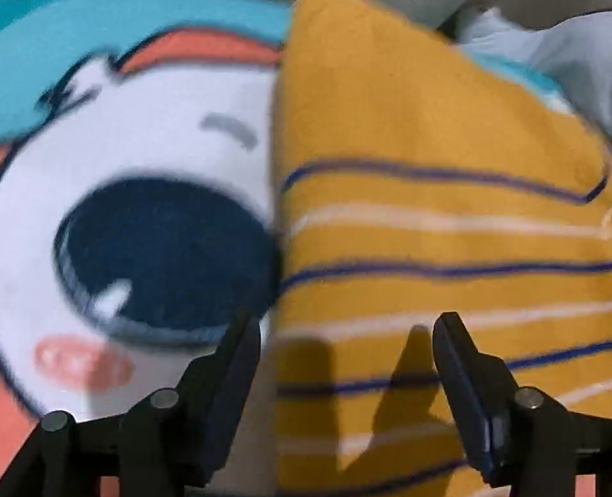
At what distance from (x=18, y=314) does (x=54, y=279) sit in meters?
0.026

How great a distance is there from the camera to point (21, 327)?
0.489 ft

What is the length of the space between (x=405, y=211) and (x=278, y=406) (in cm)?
8.9

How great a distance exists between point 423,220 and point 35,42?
27.8 cm

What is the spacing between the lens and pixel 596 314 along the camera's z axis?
16.1 cm

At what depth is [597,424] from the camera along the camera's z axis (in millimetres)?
63

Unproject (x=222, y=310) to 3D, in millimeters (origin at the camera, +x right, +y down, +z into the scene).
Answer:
(-38, 28, 174)

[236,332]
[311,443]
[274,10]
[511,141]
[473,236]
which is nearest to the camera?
[236,332]

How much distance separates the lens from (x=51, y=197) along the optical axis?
0.568 feet

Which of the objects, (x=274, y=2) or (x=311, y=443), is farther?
(x=274, y=2)

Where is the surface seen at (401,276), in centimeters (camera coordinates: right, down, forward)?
(3.5, 1.1, 14.3)

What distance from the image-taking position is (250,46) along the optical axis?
0.235m

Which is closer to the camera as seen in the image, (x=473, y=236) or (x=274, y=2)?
(x=473, y=236)

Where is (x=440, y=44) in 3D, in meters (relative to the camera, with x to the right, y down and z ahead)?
(0.077, -0.120, 0.201)

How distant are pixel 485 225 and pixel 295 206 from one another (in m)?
0.081

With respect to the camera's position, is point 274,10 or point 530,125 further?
point 274,10

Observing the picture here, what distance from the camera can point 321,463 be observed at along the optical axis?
128mm

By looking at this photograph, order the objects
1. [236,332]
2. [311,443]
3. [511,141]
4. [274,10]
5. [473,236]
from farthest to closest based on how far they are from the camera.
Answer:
[274,10], [511,141], [473,236], [311,443], [236,332]

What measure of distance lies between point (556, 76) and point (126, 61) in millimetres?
366

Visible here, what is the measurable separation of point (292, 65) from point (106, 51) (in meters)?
0.137

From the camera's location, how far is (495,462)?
2.53 inches

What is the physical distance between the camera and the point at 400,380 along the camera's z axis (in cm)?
13.4

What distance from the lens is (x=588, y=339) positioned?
156 mm
